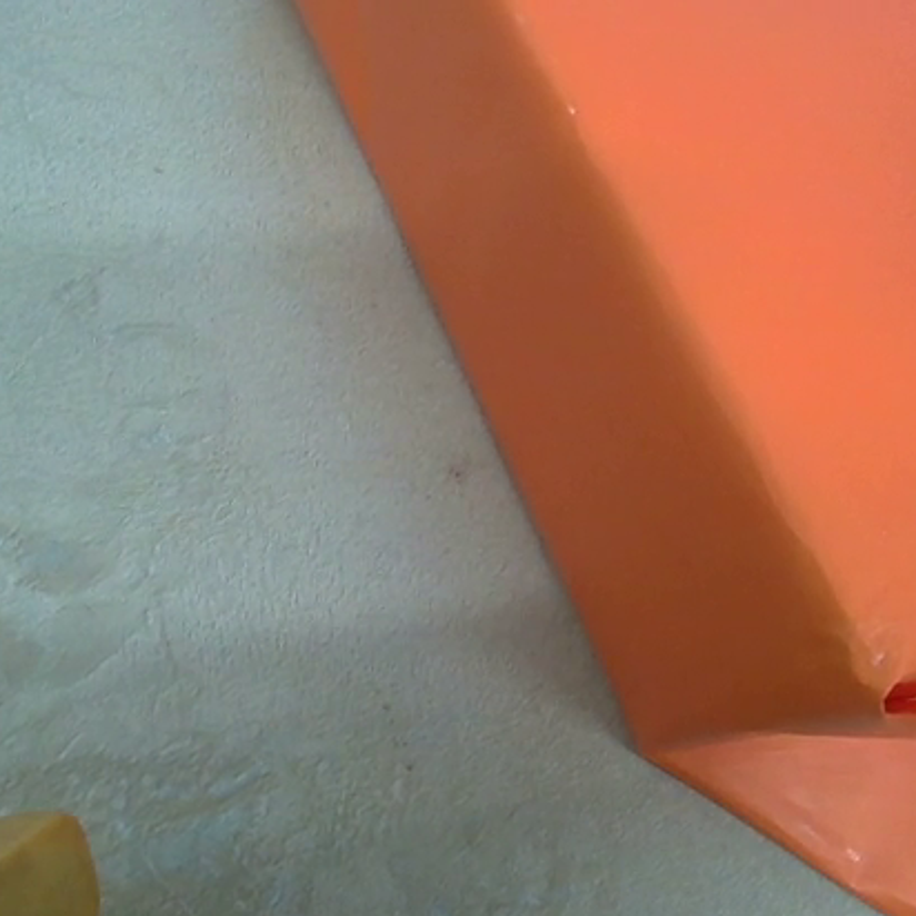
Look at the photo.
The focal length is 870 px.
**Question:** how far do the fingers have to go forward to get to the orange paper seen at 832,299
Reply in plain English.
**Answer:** In the pointing direction, the distance still to close between the jaws and the orange paper seen at 832,299 is 2.0 inches.

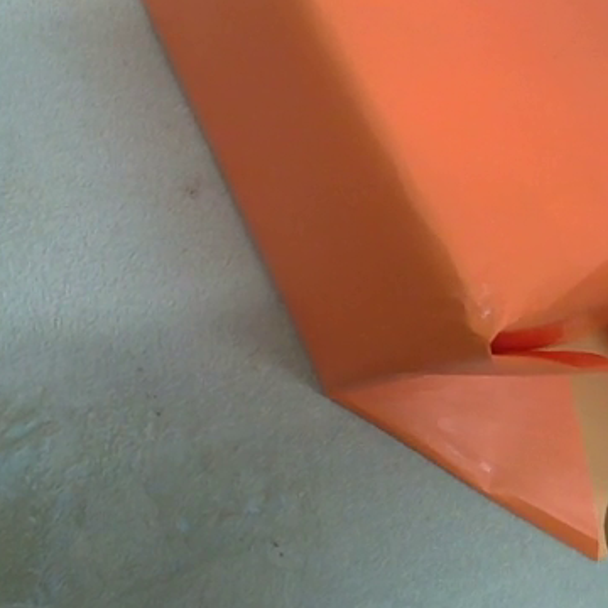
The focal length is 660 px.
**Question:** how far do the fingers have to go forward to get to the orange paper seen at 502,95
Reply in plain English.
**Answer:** In the pointing direction, the distance still to close between the jaws and the orange paper seen at 502,95 is 2.0 inches.

